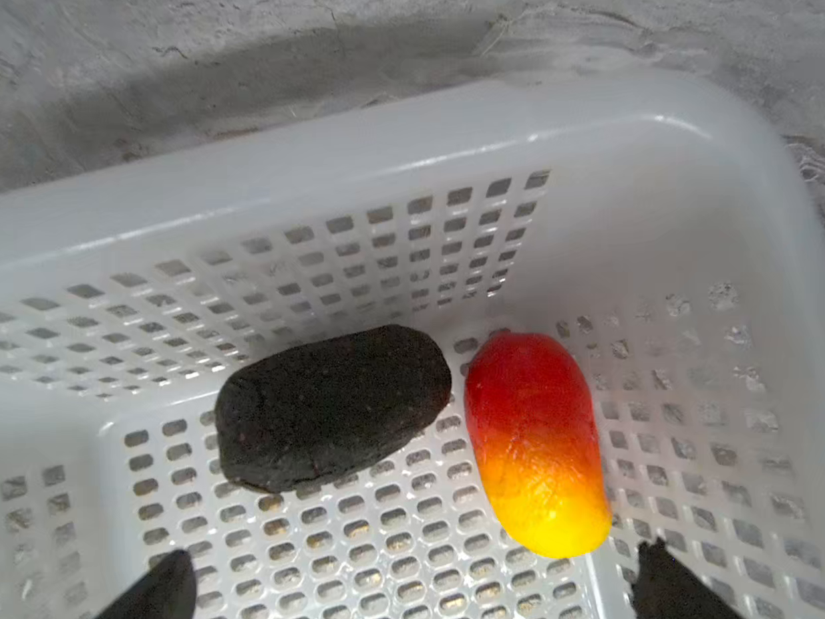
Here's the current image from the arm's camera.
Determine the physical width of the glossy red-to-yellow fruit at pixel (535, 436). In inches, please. That'd be about 1.7 in.
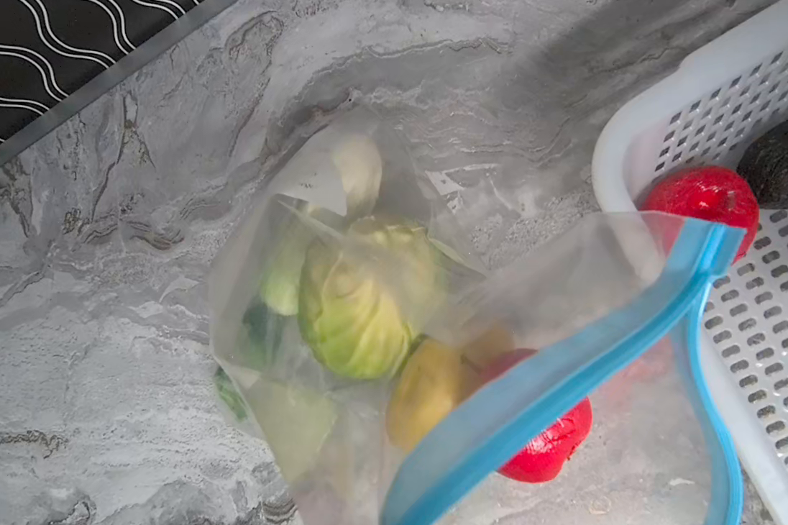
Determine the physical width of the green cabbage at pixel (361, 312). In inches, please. That'd be about 3.1 in.
